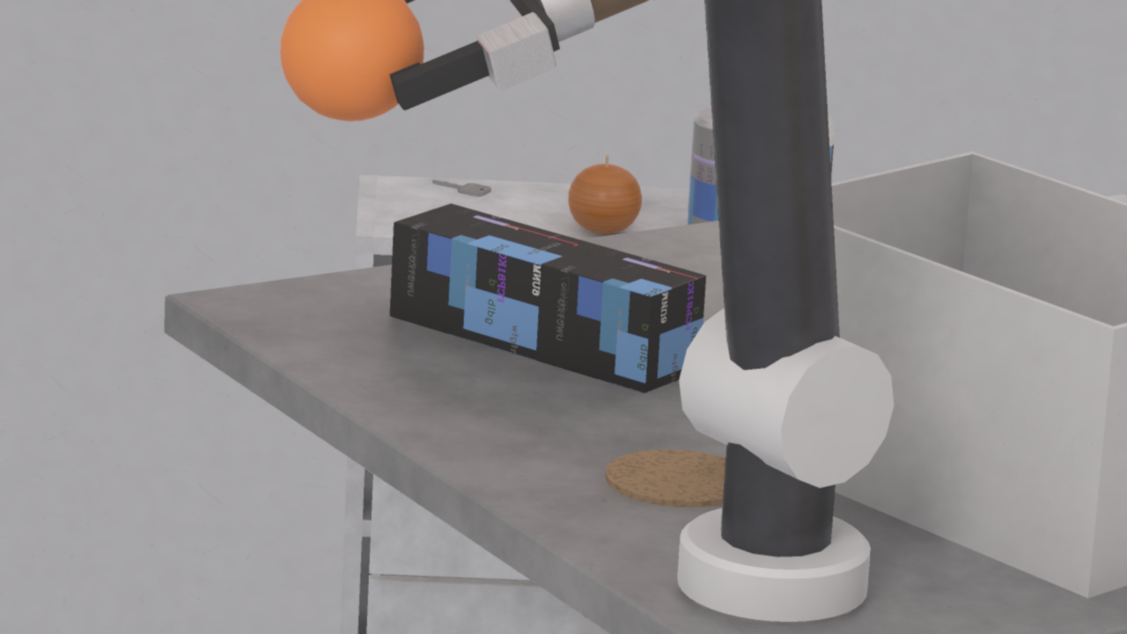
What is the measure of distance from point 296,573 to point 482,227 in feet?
6.406

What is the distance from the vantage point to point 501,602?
156.51 inches

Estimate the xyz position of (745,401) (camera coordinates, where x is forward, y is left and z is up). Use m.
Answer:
(2.622, -0.105, -0.049)

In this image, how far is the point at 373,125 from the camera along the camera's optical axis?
6.705 m

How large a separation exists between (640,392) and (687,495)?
0.200 metres

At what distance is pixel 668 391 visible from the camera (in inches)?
119.08

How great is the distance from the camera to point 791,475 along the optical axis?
262.1cm

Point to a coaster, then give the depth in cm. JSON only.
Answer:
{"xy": [669, 477], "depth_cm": 285.8}

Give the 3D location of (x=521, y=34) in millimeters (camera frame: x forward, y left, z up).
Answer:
(2359, 22, 147)

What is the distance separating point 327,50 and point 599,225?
1639 millimetres

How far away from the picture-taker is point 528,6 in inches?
93.85

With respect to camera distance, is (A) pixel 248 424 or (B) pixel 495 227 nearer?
(B) pixel 495 227

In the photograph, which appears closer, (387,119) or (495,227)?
(495,227)

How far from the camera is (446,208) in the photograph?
3.154 metres

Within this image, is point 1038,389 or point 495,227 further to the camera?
point 495,227

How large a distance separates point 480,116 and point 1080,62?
106.8 centimetres

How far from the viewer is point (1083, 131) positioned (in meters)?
6.874

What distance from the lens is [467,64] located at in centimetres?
236.5
